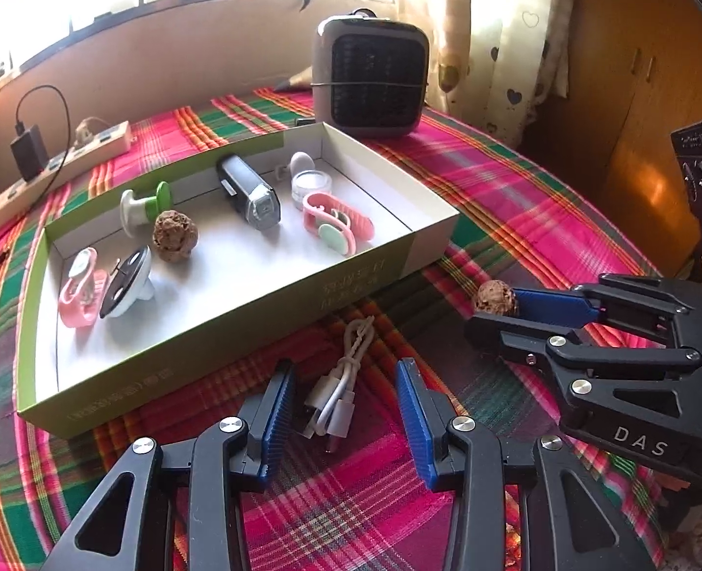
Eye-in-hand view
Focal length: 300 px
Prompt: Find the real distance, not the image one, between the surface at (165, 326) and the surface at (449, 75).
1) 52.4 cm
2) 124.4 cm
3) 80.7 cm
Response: 1

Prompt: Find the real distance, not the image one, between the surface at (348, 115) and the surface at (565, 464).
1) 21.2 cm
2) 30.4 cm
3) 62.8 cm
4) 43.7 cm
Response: 2

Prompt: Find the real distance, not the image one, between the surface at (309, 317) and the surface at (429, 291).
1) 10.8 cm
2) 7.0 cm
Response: 2

